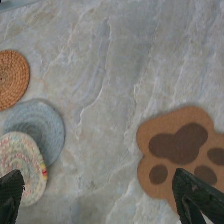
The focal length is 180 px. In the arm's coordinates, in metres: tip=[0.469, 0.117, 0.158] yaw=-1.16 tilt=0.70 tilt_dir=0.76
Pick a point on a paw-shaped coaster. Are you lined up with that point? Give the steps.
Paw-shaped coaster: at (185, 150)
Spot straight below the gripper: (129, 160)
Gap right in the image ≈ 0.067 m
Gap up in the image ≈ 0.012 m
Image right, in the arm's axes = (cos(yaw), sin(yaw)) = (cos(-1.16), sin(-1.16)) = (0.399, -0.917)
Image up, in the arm's axes = (-sin(yaw), cos(yaw)) = (0.917, 0.399)
Move = gap right * image right + gap up * image up = 0.067 * (0.399, -0.917) + 0.012 * (0.917, 0.399) = (0.038, -0.057) m
New position = tip + move = (0.469, 0.117) + (0.038, -0.057) = (0.507, 0.060) m
Distance to move = sqrt(0.038^2 + (-0.057)^2) = 0.069 m
Lined up (within 0.02 m)? 0.069 >= 0.02, so no
